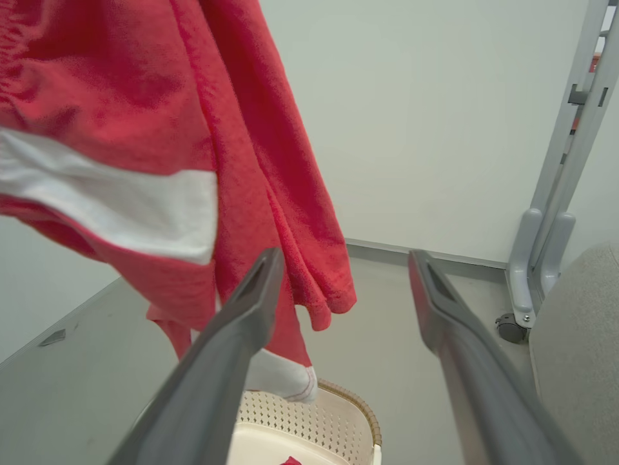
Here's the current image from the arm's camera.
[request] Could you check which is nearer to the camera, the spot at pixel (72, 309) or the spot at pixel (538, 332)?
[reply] The spot at pixel (538, 332).
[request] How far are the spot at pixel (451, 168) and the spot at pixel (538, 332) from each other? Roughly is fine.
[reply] Approximately 387 millimetres.
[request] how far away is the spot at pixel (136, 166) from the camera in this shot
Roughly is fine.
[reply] Approximately 106 millimetres.
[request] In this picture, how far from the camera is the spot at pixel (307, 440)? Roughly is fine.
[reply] Approximately 505 millimetres.
